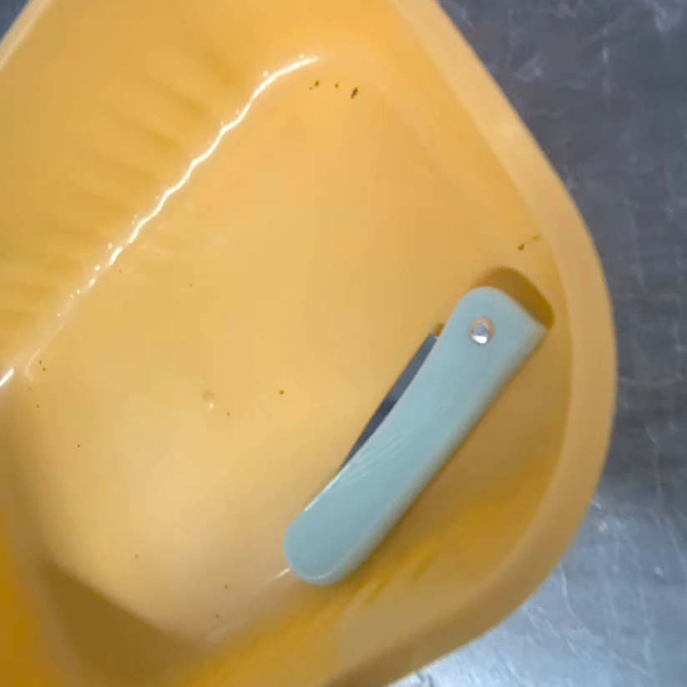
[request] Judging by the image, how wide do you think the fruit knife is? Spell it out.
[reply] twenty-two millimetres
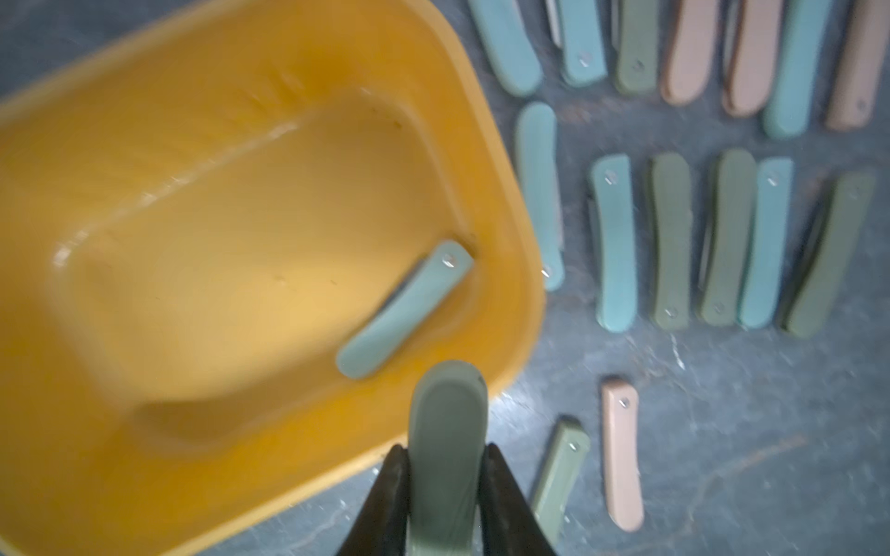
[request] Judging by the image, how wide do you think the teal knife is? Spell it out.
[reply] twenty-four millimetres
